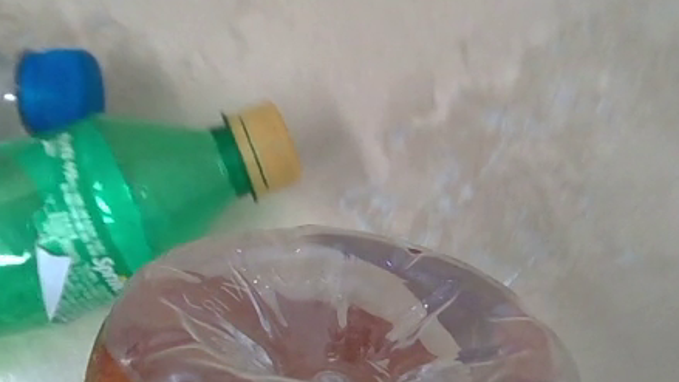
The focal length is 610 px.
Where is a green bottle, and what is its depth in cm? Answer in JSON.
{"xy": [33, 234], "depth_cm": 17.5}
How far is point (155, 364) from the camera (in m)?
0.060
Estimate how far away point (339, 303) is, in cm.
7.8
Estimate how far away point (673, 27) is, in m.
0.252
